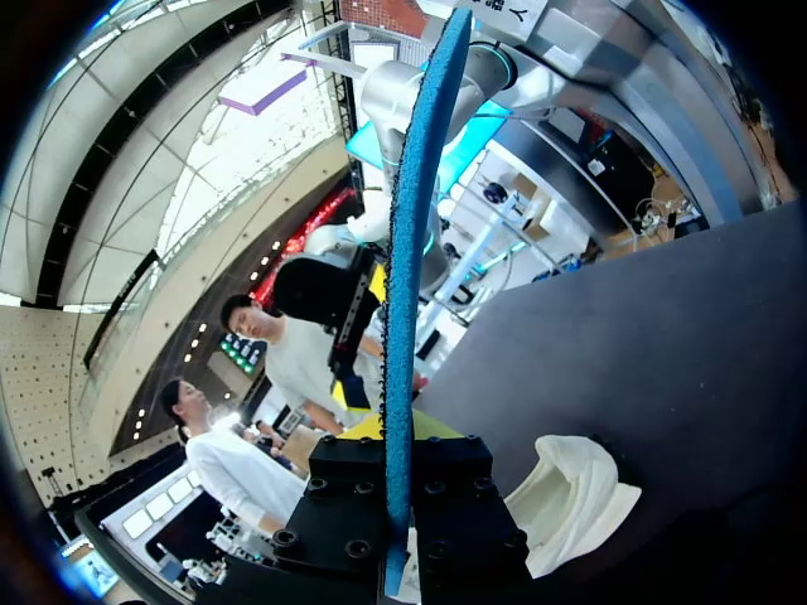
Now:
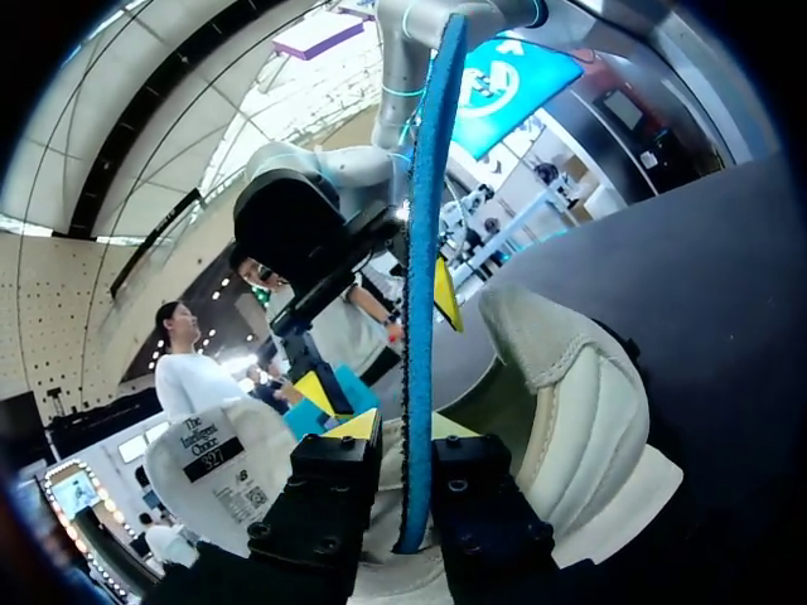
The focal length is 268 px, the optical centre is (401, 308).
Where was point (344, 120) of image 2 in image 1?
[289, 164]
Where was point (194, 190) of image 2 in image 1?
[152, 252]
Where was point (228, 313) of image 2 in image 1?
[203, 373]
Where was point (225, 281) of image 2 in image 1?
[194, 343]
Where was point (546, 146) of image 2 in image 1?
[492, 167]
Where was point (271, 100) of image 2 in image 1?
[216, 150]
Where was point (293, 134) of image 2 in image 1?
[241, 184]
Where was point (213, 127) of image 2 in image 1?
[164, 184]
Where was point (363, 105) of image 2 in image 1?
[306, 146]
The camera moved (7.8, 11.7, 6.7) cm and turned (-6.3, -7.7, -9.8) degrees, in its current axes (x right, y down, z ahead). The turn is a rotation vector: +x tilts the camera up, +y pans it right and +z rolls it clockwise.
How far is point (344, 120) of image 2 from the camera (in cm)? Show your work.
Same point in image 1: (289, 164)
Lens distortion: too large to triangulate
Depth by eye ≈ 528.1 cm
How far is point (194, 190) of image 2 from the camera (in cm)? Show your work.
Same point in image 1: (152, 252)
Lens distortion: too large to triangulate
Depth by eye ≈ 436.6 cm
